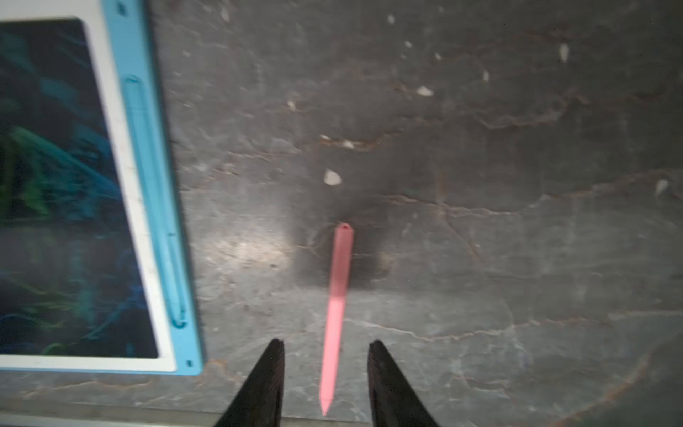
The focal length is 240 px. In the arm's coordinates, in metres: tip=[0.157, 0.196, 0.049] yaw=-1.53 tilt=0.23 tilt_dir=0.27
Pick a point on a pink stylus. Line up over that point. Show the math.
Pink stylus: at (340, 270)
Going straight down, the gripper lands at: (337, 292)
Offset right in the image ~ 0.001 m
Offset up in the image ~ 0.012 m
Image right, in the arm's axes = (cos(yaw), sin(yaw)) = (cos(-1.53), sin(-1.53)) = (0.041, -0.999)
Image up, in the arm's axes = (-sin(yaw), cos(yaw)) = (0.999, 0.041)
Move = offset right * image right + offset up * image up = 0.001 * (0.041, -0.999) + 0.012 * (0.999, 0.041) = (0.012, -0.001) m
Goal = tip + move = (0.157, 0.196) + (0.012, -0.001) = (0.169, 0.195) m
Distance to move = sqrt(0.012**2 + (-0.001)**2) = 0.012 m
Already lined up (within 0.02 m)? 0.012 < 0.02, so yes
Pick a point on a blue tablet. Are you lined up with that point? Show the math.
Blue tablet: at (98, 309)
Going straight down, the gripper lands at: (337, 292)
Offset right in the image ~ -0.141 m
Offset up in the image ~ -0.013 m
Image right, in the arm's axes = (cos(yaw), sin(yaw)) = (cos(-1.53), sin(-1.53)) = (0.041, -0.999)
Image up, in the arm's axes = (-sin(yaw), cos(yaw)) = (0.999, 0.041)
Move = offset right * image right + offset up * image up = -0.141 * (0.041, -0.999) + (-0.013) * (0.999, 0.041) = (-0.019, 0.140) m
Goal = tip + move = (0.157, 0.196) + (-0.019, 0.140) = (0.138, 0.336) m
Distance to move = sqrt((-0.019)**2 + 0.140**2) = 0.141 m
Lined up (within 0.02 m)? 0.141 >= 0.02, so no
